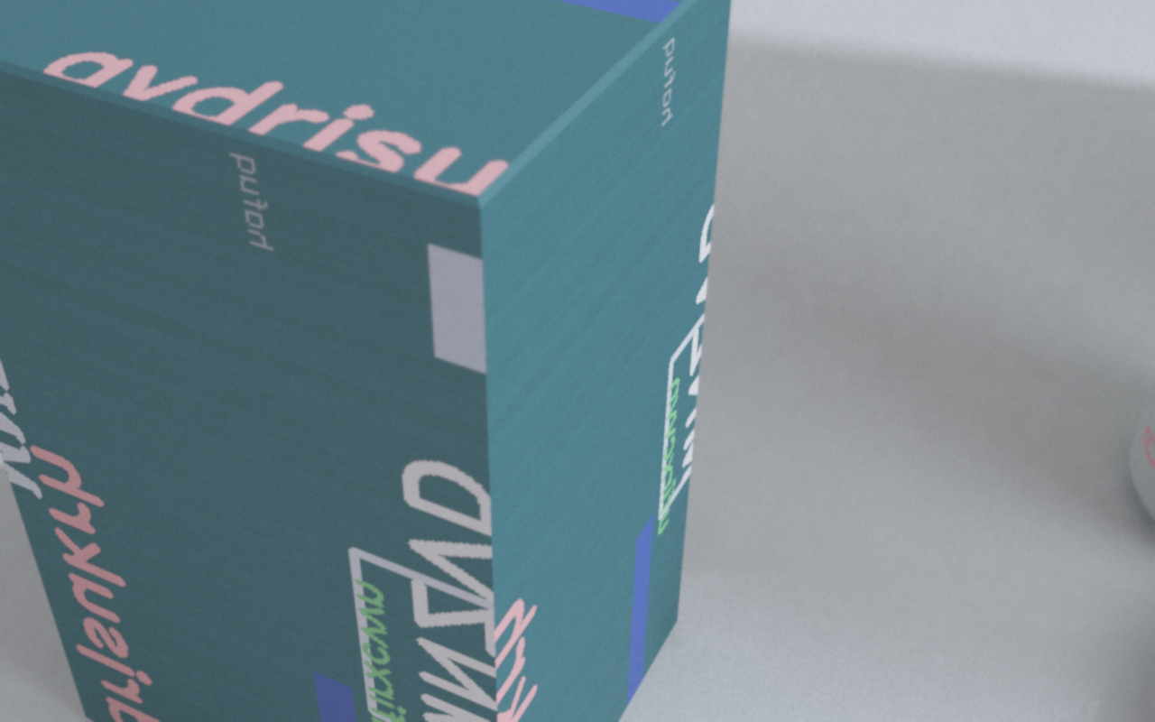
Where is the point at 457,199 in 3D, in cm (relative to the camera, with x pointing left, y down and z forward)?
(1.1, -1.5, 13.3)

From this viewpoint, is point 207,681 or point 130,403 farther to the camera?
point 207,681

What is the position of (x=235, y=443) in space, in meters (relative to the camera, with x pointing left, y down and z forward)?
(0.042, 0.010, 0.172)

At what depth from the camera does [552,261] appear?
0.152 meters

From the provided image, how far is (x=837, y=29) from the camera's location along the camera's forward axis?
17.69 inches

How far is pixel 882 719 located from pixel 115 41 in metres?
0.163

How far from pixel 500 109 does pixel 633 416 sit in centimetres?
6.1

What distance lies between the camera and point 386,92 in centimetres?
14.8

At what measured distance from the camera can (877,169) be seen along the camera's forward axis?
38.1 cm

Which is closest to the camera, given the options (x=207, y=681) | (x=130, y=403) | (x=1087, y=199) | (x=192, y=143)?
(x=192, y=143)

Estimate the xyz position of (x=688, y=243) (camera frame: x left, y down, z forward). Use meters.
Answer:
(-0.015, -0.016, 0.194)

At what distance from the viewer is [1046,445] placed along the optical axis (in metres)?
0.294

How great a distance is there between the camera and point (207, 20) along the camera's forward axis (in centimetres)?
16.1

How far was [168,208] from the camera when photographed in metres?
0.153

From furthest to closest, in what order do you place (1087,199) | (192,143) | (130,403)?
(1087,199) > (130,403) > (192,143)

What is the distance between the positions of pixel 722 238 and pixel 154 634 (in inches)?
7.46

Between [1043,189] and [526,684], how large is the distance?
0.246 m

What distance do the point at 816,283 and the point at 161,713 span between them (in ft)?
0.606

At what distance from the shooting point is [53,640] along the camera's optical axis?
25.0 centimetres

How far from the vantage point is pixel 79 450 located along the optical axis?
189mm

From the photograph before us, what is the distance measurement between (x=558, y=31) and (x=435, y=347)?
4.1cm

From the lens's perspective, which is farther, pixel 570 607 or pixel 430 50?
pixel 570 607
